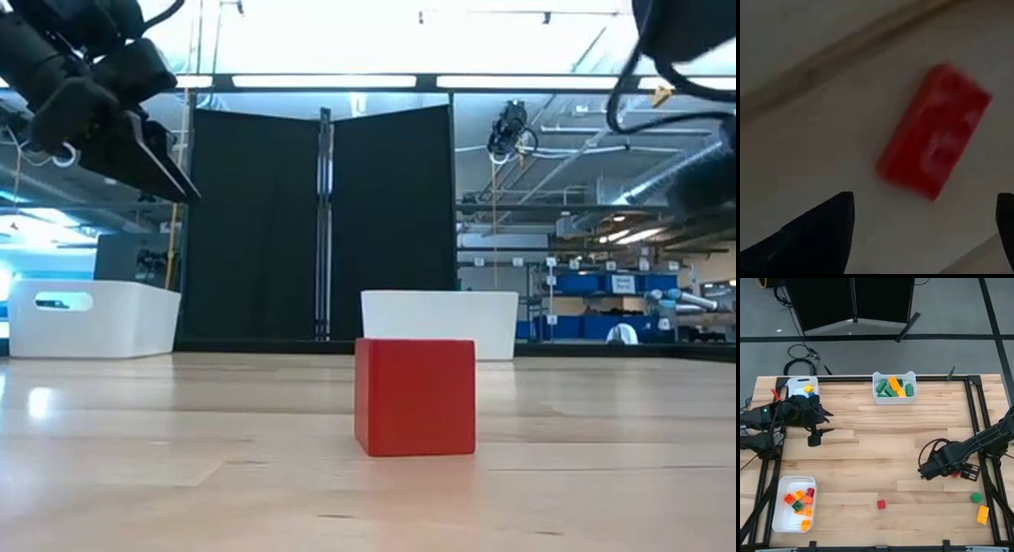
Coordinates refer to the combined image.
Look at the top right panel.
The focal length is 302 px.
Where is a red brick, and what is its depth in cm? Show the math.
Position in the image: (933, 139)
Edges: (903, 187), (965, 75)
Size in pixels = sqrt((965 - 903)^2 + (187 - 75)^2) = 128 px
Actual size: about 6.4 cm
Depth = focal length * actual size / size in pixels = 302 * 6.4 / 128 = 15.1 cm
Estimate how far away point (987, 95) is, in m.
0.153
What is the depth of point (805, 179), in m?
0.155
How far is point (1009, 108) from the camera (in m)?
0.182
